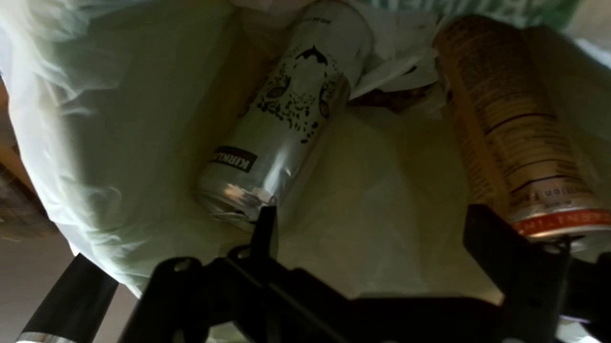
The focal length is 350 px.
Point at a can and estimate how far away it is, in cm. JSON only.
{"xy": [251, 169], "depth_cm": 18.2}
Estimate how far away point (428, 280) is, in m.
0.209
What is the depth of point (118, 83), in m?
0.125
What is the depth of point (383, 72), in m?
0.241
